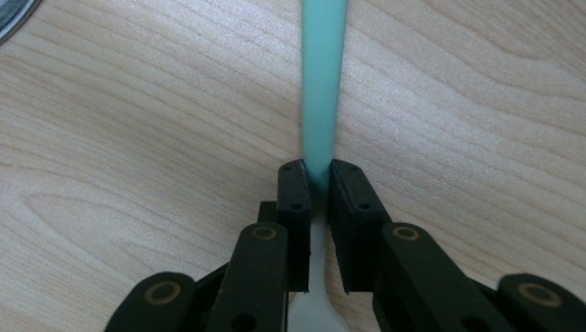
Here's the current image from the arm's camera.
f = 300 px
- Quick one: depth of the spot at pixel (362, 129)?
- 10.6 centimetres or so.
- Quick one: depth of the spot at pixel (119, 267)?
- 11.6 centimetres or so.
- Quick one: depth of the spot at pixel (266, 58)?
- 10.2 centimetres or so.
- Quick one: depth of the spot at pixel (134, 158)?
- 10.9 centimetres or so.
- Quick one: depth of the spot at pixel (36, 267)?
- 11.7 centimetres or so.
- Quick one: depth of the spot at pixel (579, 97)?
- 10.3 centimetres or so.
